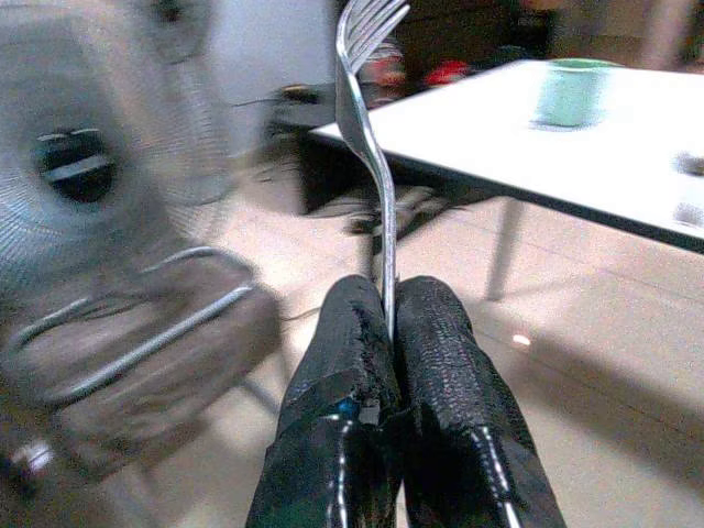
**What's the range from the camera to the point at <91, 40>? Give it in cm.**
55.4

**What depth does the camera see the point at <123, 196> at? Give it in cm.**
61.4

**From where this photo was taken, how far away is the point at <175, 359>? Give it in cm.**
66.2

**Estimate depth: the point at <198, 477>. Give it in cm.**
87.6

